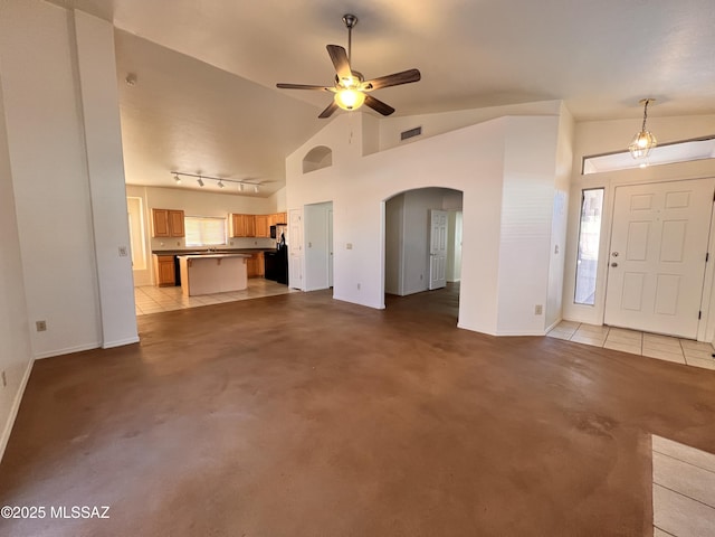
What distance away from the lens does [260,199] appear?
10.3 m

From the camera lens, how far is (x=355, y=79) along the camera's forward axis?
2658mm

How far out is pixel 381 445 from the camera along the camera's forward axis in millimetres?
1971

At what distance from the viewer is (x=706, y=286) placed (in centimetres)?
376

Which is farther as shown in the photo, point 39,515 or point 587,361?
point 587,361

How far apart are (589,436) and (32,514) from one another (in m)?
3.24

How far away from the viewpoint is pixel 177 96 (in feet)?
14.8

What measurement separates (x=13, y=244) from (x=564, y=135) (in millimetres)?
6369

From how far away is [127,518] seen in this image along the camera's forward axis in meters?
1.44

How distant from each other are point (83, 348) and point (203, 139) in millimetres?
4200

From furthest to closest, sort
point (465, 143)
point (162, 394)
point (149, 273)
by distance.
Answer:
1. point (149, 273)
2. point (465, 143)
3. point (162, 394)

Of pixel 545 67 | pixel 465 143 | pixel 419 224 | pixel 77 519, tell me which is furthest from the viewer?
pixel 419 224

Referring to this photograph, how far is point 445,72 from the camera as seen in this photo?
3619 millimetres

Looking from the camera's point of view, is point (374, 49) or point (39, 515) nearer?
point (39, 515)

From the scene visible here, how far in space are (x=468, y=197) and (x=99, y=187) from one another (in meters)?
4.59

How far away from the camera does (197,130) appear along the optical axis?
5.53 meters

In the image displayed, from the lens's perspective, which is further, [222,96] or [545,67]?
[222,96]

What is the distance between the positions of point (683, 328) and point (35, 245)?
7820mm

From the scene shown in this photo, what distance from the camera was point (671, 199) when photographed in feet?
13.0

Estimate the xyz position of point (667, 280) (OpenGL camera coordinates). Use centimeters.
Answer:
(416, -16, -403)

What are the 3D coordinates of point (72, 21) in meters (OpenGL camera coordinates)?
(-3.03, 2.62, -3.19)

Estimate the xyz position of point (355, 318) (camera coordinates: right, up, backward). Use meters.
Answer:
(-0.03, -0.82, -4.98)

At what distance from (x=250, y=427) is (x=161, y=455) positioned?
54 centimetres
